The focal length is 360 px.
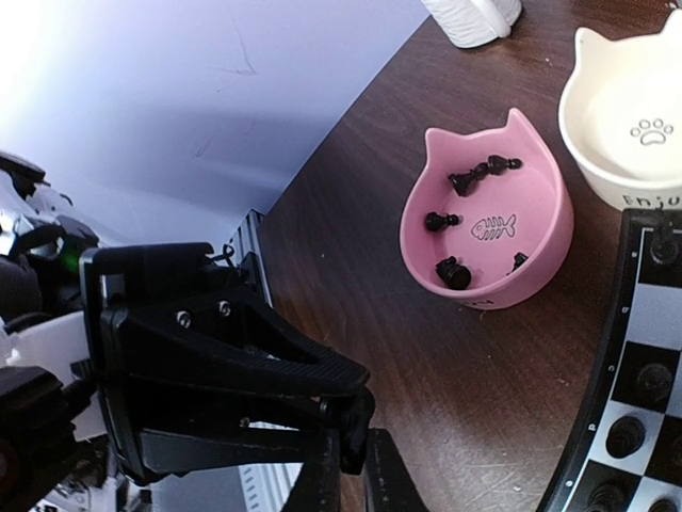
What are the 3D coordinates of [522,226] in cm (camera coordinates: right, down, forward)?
(12.1, -1.8, 22.8)

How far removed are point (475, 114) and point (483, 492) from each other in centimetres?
31.6

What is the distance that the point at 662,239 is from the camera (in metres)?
0.143

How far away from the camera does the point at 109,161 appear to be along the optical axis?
52.7 cm

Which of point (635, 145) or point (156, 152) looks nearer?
point (635, 145)

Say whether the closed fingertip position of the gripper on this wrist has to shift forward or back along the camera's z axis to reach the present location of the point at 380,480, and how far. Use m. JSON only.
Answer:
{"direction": "back", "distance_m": 0.025}

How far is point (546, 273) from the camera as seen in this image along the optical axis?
0.652ft

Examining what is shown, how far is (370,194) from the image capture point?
0.395m

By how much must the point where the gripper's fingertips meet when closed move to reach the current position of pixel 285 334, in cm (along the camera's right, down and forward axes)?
(-2.3, -2.6, 3.3)

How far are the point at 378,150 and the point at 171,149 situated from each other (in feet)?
1.194

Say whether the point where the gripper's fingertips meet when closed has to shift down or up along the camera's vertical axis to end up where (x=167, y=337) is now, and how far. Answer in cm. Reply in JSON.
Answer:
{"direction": "up", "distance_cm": 2.9}

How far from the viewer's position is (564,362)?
180 mm

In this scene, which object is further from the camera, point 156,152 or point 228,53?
point 156,152

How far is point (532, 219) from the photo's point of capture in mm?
225

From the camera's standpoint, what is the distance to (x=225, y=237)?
0.678m

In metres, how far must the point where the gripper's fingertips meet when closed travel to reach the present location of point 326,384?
0.020

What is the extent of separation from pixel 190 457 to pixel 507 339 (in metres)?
0.195

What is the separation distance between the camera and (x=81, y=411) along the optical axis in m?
0.102

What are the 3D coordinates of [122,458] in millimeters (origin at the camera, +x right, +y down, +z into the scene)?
(-92, 84, 112)

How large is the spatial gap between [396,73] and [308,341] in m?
0.456

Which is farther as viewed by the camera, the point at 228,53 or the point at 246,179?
the point at 246,179

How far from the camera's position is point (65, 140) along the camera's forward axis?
0.480m

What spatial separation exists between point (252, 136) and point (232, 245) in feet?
0.690

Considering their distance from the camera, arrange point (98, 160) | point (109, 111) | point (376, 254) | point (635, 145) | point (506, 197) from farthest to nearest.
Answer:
point (98, 160)
point (109, 111)
point (376, 254)
point (506, 197)
point (635, 145)

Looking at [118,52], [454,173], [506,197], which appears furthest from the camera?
[118,52]

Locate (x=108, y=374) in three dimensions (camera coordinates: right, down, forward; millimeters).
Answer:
(-85, 43, 105)

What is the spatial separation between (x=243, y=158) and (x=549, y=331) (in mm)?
534
